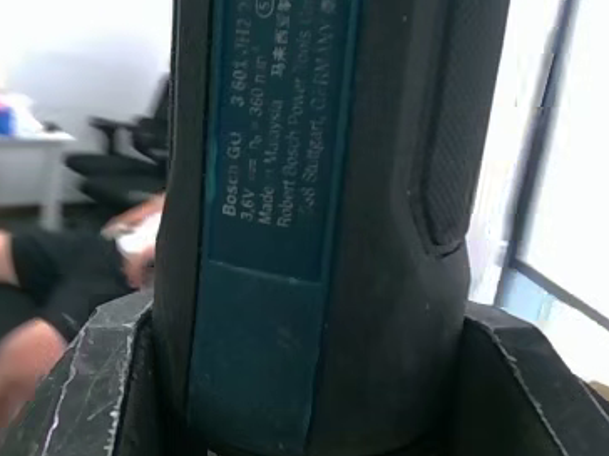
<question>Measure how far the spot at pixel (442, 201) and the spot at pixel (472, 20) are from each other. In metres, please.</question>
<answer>The estimated distance from the spot at pixel (472, 20) to the spot at pixel (442, 201) is 0.017 metres.</answer>
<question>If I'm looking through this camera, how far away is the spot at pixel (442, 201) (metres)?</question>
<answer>The distance between the lens and the spot at pixel (442, 201) is 0.067 metres.</answer>
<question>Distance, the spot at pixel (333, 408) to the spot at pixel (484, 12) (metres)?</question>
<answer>The spot at pixel (484, 12) lies at a distance from the spot at pixel (333, 408) of about 0.043 metres.</answer>
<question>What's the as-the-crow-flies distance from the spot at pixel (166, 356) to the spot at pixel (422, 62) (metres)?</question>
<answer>The direct distance between the spot at pixel (166, 356) and the spot at pixel (422, 62) works out to 0.043 metres.</answer>
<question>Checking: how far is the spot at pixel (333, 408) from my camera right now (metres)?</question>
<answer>The spot at pixel (333, 408) has a depth from the camera of 0.071 metres.</answer>
